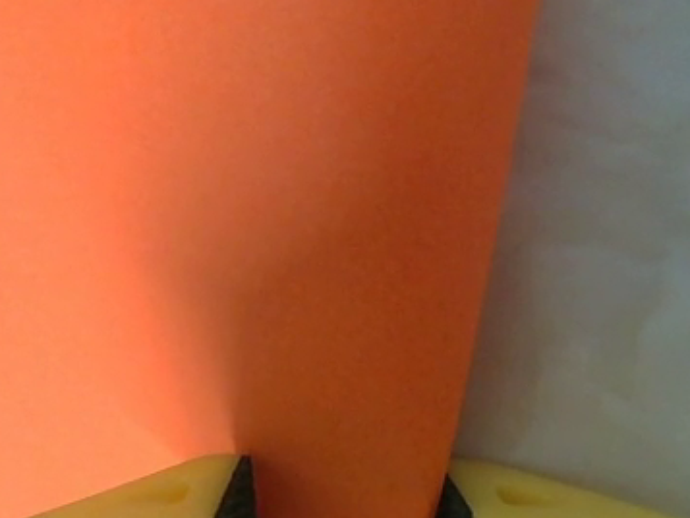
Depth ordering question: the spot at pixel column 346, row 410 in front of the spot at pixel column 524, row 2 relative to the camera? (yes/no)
no
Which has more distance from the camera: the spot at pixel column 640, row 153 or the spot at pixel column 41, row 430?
the spot at pixel column 41, row 430
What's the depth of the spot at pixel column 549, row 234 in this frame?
7.7 cm
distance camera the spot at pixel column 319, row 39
7.6 cm
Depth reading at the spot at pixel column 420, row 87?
7.3 cm
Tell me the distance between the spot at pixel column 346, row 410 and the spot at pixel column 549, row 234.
3.1 cm
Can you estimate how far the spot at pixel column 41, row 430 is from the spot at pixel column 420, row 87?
8.5 cm
